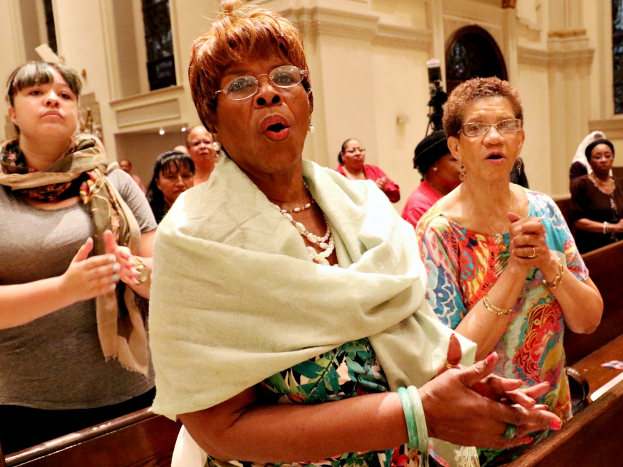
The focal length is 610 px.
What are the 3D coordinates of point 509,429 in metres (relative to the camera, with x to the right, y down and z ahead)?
(0.31, 0.31, 0.96)

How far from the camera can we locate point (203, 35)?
1070 millimetres

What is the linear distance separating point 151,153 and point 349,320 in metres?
7.84

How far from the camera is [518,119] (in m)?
1.70

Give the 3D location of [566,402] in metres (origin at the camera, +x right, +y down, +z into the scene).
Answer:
(0.71, 0.47, 1.70)

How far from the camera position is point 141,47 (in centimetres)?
821

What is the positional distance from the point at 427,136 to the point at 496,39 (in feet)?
23.0

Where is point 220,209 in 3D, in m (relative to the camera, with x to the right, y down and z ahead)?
(-0.15, -0.04, 1.00)

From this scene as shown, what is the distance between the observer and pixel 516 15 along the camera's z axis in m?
9.19

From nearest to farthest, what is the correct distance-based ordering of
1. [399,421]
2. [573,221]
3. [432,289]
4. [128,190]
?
[399,421], [432,289], [128,190], [573,221]

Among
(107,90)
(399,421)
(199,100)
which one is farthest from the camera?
(107,90)

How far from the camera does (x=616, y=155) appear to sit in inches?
404

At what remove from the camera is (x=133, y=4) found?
8.06m

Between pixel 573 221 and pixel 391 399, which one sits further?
pixel 573 221

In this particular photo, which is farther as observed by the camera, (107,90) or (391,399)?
(107,90)

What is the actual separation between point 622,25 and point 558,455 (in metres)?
11.1

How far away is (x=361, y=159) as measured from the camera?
5.37 m

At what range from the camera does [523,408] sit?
97cm

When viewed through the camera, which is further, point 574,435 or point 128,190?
point 128,190

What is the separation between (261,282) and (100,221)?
0.96 meters

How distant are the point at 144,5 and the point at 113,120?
1568mm

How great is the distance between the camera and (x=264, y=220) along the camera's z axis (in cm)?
101

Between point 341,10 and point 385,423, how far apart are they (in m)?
5.53
